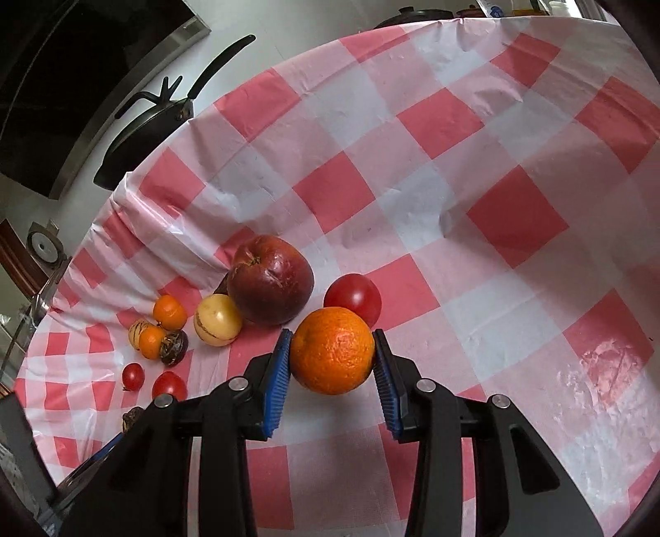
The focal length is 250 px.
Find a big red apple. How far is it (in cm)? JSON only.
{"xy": [271, 278], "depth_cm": 17.0}
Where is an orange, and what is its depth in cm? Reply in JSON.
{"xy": [331, 358], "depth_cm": 9.6}
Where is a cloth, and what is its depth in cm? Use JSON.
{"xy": [477, 166], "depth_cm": 15.1}
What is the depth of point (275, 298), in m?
0.17
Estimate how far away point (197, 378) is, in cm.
19.7
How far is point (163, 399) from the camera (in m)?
0.06
